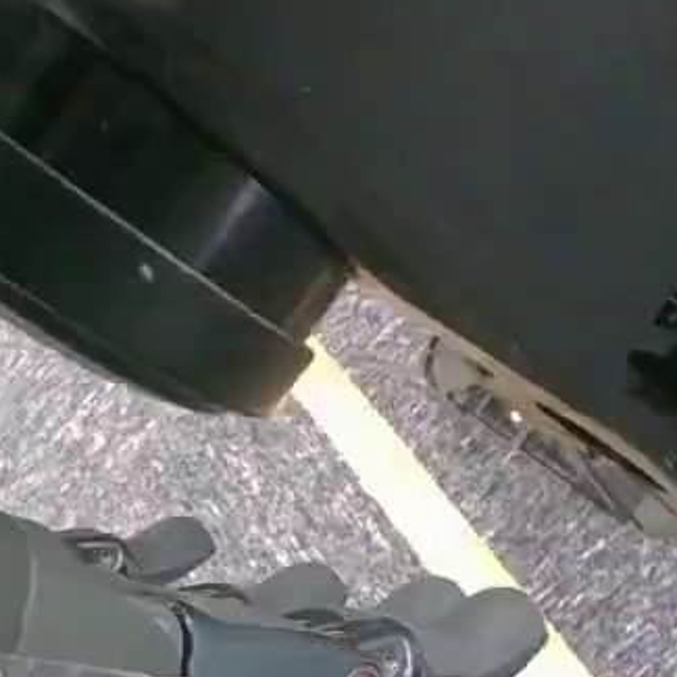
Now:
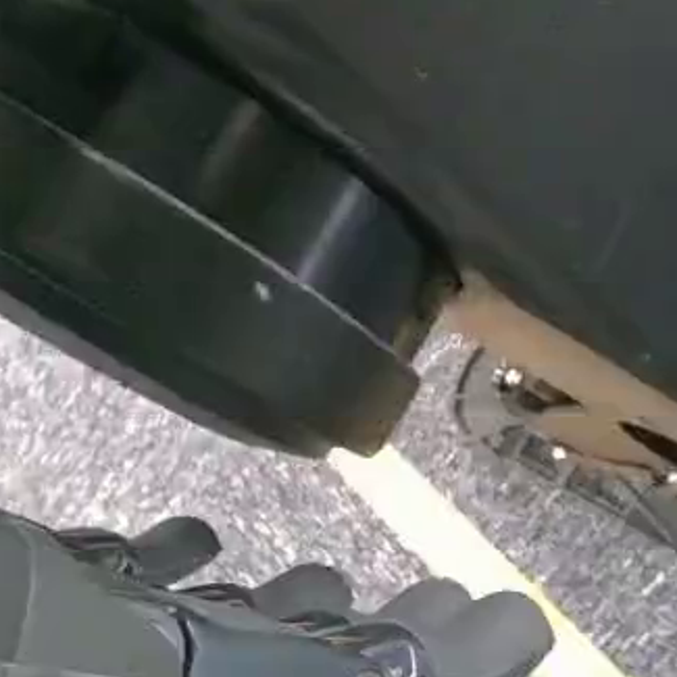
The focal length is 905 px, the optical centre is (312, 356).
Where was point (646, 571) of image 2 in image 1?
[588, 536]
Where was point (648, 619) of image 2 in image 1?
[584, 581]
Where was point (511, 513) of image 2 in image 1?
[468, 468]
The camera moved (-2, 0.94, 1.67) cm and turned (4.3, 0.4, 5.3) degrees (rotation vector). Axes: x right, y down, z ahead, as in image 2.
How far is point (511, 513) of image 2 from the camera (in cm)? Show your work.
In image 1: (468, 468)
Lens distortion: small
Corrected for the turn = (468, 468) rotated by (-4.3, -0.4, -5.3) degrees = (476, 523)
Disparity in x = 476 - 511 = -35 px
Pixels from centre = 476 - 312 = 164 px
Depth = (focal length * move right - pixels from centre * move ahead) / disparity = (905 * (-2) - 164 * 1.67) / (-35) = (-1810 - 273.88) / (-35) = -2083.88 / (-35) = 59.5 cm
